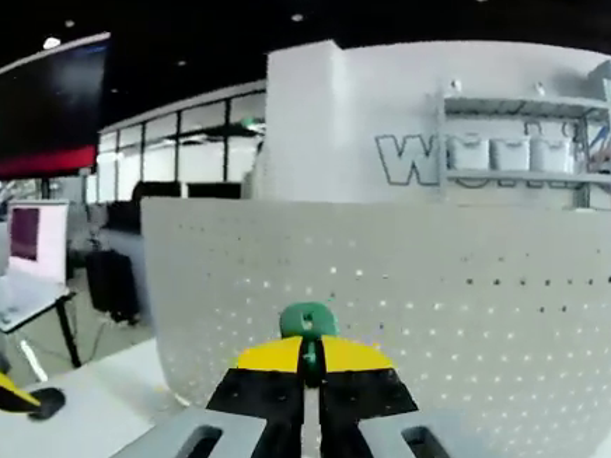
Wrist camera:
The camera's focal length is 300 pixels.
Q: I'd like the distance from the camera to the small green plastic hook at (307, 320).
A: roughly 131 millimeters
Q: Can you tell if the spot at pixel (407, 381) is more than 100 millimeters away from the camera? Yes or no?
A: yes
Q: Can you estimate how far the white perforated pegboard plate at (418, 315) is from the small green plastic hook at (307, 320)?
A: roughly 163 millimeters
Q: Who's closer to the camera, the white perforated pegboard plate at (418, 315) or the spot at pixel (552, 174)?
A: the white perforated pegboard plate at (418, 315)
